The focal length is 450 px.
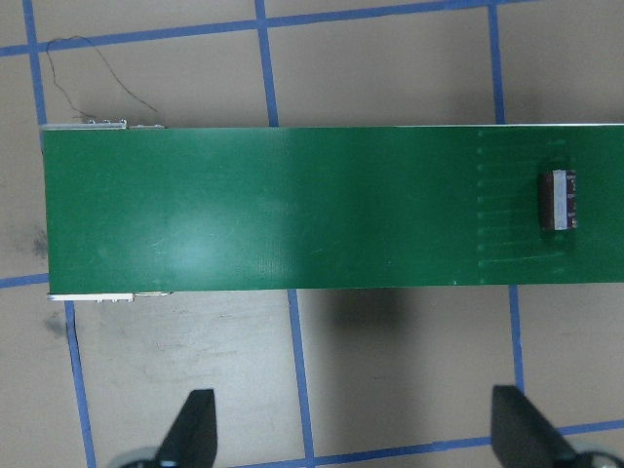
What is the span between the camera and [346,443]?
503 mm

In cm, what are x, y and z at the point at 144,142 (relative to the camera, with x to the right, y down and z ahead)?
(-15.6, -8.2, 41.0)

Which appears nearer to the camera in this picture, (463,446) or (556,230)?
(556,230)

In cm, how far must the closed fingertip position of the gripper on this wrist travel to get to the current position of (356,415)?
37.2

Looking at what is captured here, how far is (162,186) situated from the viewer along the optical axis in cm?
41.3

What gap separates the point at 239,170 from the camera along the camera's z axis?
1.360ft

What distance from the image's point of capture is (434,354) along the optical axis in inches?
19.67

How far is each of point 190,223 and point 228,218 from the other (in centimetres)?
3.5

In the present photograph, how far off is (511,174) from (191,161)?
29.7 centimetres

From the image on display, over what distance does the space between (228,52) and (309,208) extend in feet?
0.649

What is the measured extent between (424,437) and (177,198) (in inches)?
14.62

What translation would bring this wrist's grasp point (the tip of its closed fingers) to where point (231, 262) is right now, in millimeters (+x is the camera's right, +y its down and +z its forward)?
(-90, -31, 258)

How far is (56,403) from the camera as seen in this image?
1.618 ft

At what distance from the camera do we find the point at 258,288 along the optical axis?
42.0 cm

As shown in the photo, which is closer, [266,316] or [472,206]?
[472,206]

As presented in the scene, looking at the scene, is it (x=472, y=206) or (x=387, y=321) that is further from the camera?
(x=387, y=321)

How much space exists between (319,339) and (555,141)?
0.308 meters

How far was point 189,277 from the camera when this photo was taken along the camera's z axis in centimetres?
41.7

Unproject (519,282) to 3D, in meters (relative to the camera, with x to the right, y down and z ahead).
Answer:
(0.192, 0.046, 0.426)

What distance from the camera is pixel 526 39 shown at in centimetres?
48.3

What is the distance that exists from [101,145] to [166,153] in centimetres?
5.8

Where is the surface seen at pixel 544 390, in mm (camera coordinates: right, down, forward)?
(256, 177, 505)

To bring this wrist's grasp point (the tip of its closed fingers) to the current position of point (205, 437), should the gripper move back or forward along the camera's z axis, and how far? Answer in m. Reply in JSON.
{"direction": "back", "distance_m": 0.028}

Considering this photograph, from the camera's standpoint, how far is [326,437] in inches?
19.76

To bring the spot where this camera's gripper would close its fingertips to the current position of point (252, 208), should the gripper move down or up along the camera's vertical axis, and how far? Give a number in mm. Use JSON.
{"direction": "up", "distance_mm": 82}
